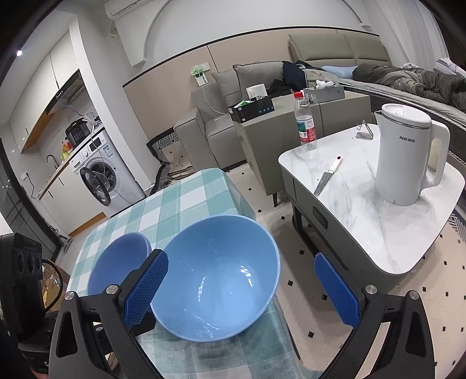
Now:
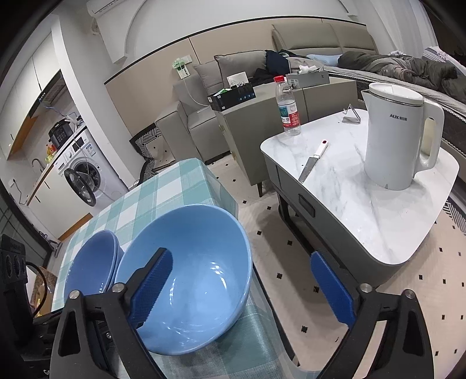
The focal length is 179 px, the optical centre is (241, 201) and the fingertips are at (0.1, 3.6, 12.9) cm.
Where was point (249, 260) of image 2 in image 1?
[278, 265]
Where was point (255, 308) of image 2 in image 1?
[275, 306]
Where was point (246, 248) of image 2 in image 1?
[276, 254]
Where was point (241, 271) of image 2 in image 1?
[268, 274]
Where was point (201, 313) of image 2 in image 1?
[227, 309]
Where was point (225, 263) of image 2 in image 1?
[252, 267]
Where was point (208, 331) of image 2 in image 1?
[233, 325]
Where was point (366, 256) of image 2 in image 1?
[372, 266]
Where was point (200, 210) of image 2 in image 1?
[230, 219]
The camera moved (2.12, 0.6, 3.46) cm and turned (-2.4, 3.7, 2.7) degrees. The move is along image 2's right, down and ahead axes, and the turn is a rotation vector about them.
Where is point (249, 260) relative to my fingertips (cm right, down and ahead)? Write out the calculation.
Match in image 1: (278, 265)
Lens distortion: too large to triangulate
Depth by eye ≈ 13.1 cm
Right of the camera ≈ 0.6 cm
Down from the camera ≈ 4.5 cm
From the fingertips = (right, down, depth) - fingertips = (0.6, 4.5, 13.1) - (0.1, 3.6, 12.9) = (0.5, 0.9, 0.2) cm
Is that point where the fingertips would close? yes
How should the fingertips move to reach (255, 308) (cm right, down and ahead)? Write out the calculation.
Match in image 1: (275, 306)
Lens distortion: too large to triangulate
Depth by eye ≈ 18.8 cm
Right of the camera ≈ 1.8 cm
Down from the camera ≈ 12.9 cm
From the fingertips = (right, down, depth) - fingertips = (1.8, 12.9, 18.8) - (0.1, 3.6, 12.9) = (1.7, 9.3, 5.9) cm
Is that point where the fingertips would close? no
